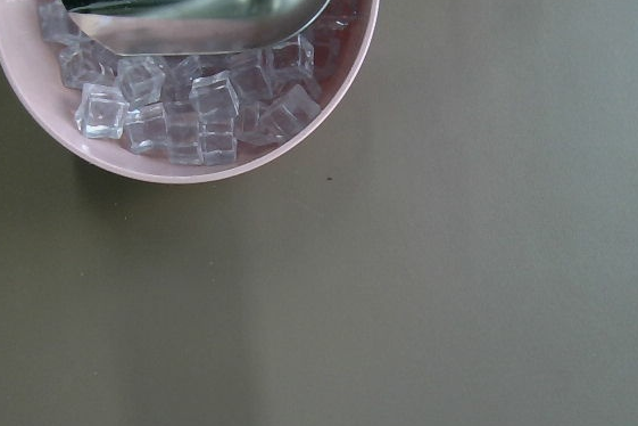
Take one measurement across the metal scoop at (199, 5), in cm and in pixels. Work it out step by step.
Physical size ≈ 13.8 cm
Edges: (65, 5), (325, 5)
Apparent size = 325 - 65 = 260 px
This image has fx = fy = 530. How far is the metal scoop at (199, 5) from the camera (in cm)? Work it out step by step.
Distance from the camera = focal length · physical size / apparent size = 530 · 13.8 / 260 = 28.1 cm
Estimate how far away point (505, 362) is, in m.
0.348
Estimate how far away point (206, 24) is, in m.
0.270
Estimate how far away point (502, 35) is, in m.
0.349
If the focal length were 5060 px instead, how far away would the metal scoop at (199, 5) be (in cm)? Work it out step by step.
Distance from the camera = focal length · physical size / apparent size = 5060 · 13.8 / 260 = 268.6 cm
